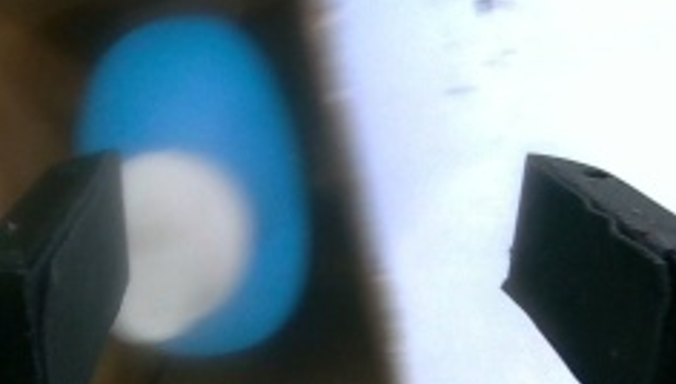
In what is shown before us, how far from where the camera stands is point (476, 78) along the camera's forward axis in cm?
30.2

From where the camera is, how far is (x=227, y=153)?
160 millimetres

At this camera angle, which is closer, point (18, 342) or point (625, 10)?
point (18, 342)

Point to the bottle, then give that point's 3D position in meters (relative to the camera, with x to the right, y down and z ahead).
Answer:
(224, 147), at (-0.030, -0.012, 0.161)

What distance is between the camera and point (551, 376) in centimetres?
32.6

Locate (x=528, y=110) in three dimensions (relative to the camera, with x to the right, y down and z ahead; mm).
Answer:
(88, -39, 305)

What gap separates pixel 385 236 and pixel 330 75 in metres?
0.083

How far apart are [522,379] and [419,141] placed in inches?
5.13

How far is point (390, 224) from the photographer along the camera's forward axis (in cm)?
31.2

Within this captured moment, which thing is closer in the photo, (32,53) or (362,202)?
(32,53)

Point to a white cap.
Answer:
(179, 245)

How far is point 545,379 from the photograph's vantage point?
0.327 metres

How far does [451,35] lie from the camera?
0.298 m

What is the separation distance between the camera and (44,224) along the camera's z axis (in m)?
0.073

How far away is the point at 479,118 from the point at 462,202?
41mm

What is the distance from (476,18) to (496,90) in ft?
0.114

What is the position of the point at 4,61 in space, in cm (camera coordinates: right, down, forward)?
(-10.0, -3.9, 17.5)

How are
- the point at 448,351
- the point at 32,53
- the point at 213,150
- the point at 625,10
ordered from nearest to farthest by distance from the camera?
the point at 213,150, the point at 32,53, the point at 625,10, the point at 448,351

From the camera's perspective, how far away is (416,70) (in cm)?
30.0
